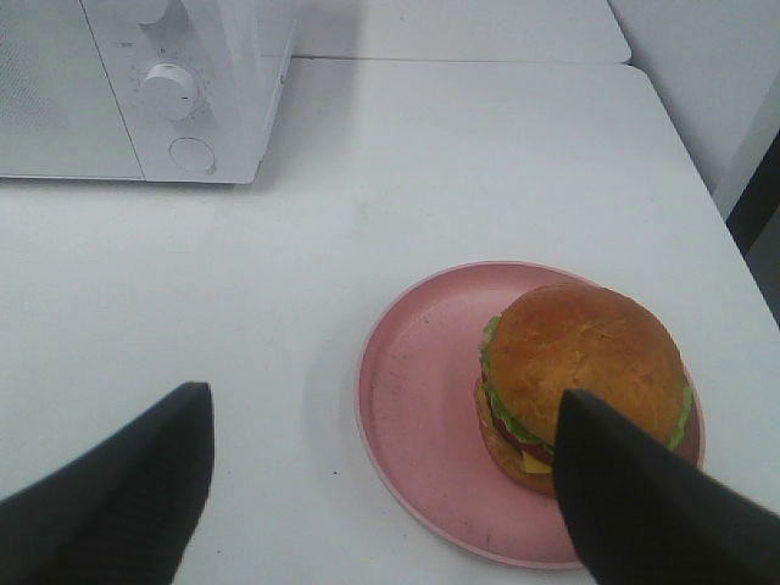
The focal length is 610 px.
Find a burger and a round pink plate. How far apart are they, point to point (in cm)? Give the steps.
Burger: pixel (585, 347), depth ≈ 28.6 cm
Round pink plate: pixel (416, 378), depth ≈ 40.0 cm
Gap across the image ≈ 8.2 cm
Depth gap = 40.0 - 28.6 = 11.4 cm
Distance = √(gap across the image² + depth gap²) = √(8.2² + 11.4²) = 14.0 cm
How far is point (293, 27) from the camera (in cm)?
67.8
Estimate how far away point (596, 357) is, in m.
0.283
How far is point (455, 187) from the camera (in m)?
0.546
